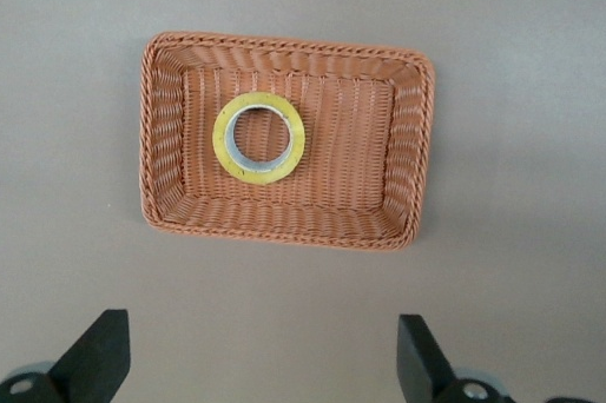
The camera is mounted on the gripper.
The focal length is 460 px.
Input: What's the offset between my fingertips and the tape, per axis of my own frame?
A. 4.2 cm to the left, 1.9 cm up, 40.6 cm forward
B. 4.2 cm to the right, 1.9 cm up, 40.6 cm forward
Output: A
